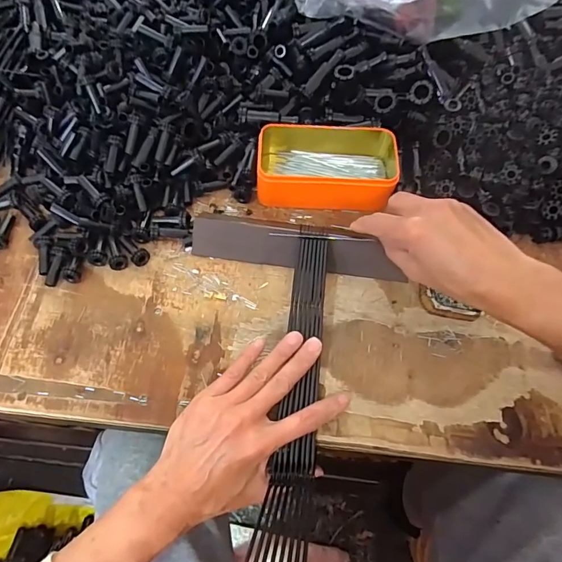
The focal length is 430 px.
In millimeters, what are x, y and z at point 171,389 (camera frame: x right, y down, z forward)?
(-97, 95, 377)

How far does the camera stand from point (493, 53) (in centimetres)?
52.1

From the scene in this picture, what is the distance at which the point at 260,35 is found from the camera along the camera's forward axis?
49.8cm

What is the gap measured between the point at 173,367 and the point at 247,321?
8.1cm

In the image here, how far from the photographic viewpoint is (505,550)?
0.412 meters

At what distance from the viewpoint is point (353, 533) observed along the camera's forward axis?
3.154ft

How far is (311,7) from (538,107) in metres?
0.276

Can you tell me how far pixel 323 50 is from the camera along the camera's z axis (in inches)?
19.78

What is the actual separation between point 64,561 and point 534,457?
0.377 metres

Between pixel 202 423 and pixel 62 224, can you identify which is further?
pixel 62 224

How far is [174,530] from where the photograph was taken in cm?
32.7

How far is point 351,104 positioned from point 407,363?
283 mm

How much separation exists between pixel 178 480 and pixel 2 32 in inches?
20.78

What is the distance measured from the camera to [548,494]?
0.411 m

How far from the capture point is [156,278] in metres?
0.426

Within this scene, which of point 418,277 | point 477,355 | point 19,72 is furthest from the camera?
point 19,72

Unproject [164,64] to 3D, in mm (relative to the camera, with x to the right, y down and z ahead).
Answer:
(-127, -236, 472)

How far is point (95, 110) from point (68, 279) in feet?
0.617

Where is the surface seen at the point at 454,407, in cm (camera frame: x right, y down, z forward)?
(15.4, 11.2, 38.8)

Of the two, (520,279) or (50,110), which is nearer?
(520,279)

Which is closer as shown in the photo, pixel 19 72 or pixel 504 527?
pixel 504 527

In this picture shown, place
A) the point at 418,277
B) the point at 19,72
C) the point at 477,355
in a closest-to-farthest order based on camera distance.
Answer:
the point at 418,277 < the point at 477,355 < the point at 19,72

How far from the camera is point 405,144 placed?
497mm
